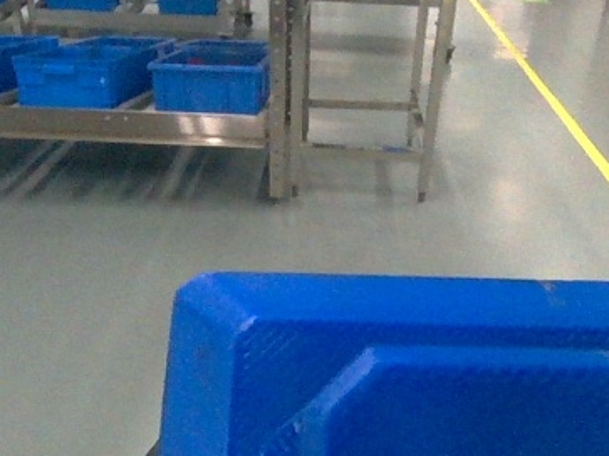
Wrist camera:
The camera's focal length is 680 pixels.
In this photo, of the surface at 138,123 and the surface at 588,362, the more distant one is the surface at 138,123.
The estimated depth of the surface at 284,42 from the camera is 220 centimeters.
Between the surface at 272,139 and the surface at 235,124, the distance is 19 centimeters.
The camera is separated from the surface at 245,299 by 6 centimeters.
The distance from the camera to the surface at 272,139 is 236 centimeters.
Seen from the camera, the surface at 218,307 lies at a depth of 6 centimeters.
